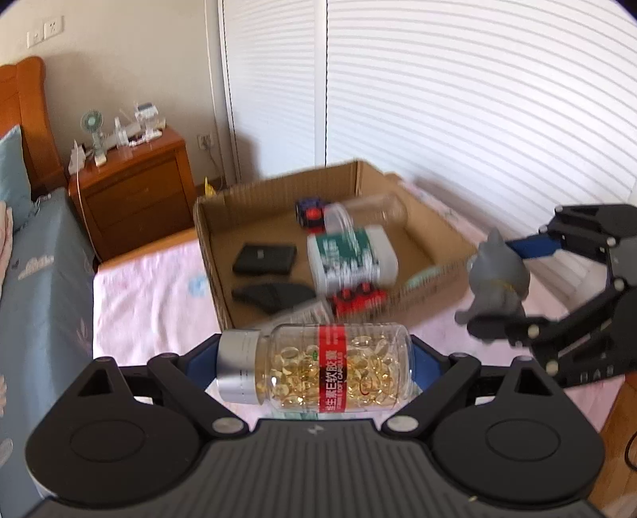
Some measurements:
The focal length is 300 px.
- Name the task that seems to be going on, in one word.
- Sorting
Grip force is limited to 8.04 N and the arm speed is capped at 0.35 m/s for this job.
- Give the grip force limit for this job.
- 8.04 N
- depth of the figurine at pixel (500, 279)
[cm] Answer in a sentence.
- The camera sees the figurine at pixel (500, 279) at a depth of 16.8 centimetres.
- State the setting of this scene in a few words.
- A bedroom, beside a bed
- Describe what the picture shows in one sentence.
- A black gripper holds a clear bottle of golden capsules in front of an open cardboard box of assorted items, while another gripper at the right holds a grey figurine in a bedroom.
